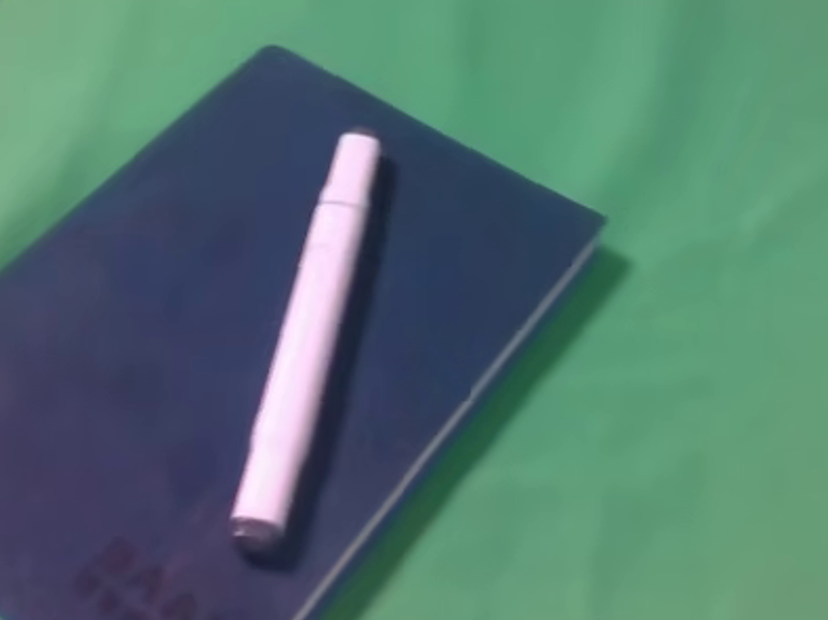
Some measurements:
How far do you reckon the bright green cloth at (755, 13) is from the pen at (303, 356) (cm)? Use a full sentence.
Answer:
The bright green cloth at (755, 13) and the pen at (303, 356) are 25.8 centimetres apart.
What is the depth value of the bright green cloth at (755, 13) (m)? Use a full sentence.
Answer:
The range from the camera to the bright green cloth at (755, 13) is 0.535 metres.
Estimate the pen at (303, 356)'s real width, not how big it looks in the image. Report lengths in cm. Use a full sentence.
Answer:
From the image, the width of the pen at (303, 356) is estimated at 1.7 centimetres.
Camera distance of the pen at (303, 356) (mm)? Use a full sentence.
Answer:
The pen at (303, 356) sits 391 millimetres from the camera.
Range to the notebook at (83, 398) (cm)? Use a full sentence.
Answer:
In camera coordinates, the notebook at (83, 398) has a depth of 39.7 centimetres.
